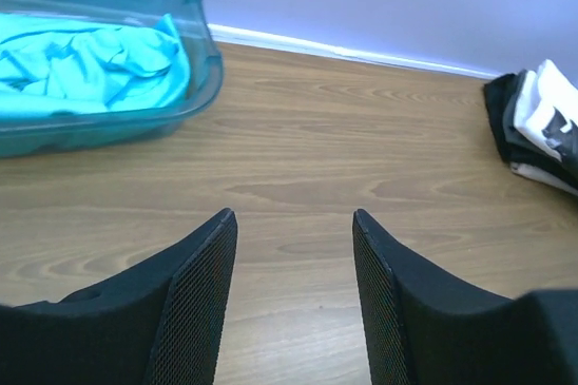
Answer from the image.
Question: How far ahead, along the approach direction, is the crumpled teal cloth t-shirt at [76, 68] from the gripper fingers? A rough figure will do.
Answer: 0.27 m.

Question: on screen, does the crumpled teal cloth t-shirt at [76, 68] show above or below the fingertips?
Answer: Above.

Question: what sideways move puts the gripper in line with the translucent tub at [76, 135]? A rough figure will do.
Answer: Left by 0.21 m.

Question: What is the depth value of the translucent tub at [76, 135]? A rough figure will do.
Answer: 0.39 m.

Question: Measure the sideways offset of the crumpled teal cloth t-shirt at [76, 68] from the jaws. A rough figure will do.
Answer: Left by 0.24 m.

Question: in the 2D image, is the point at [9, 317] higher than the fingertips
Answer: No.

